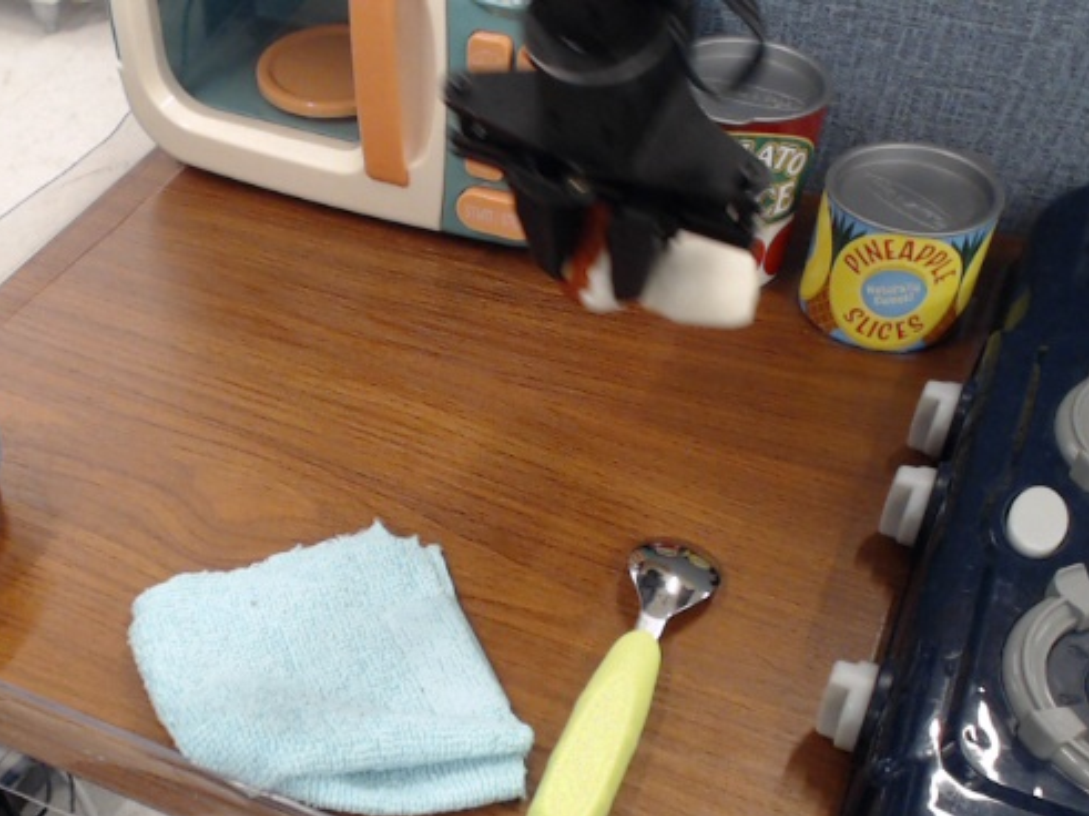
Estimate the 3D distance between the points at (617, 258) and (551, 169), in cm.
3.5
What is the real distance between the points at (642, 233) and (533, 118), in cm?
4.7
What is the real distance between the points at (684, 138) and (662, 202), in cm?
1.9
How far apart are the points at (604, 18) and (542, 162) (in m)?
0.081
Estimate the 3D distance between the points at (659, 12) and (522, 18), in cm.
3.6
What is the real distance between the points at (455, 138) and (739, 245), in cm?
9.4
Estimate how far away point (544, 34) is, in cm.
35.1
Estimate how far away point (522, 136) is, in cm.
39.6
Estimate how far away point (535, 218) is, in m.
0.423
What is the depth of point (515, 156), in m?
0.411
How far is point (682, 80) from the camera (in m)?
0.394
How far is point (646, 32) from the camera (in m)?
0.347
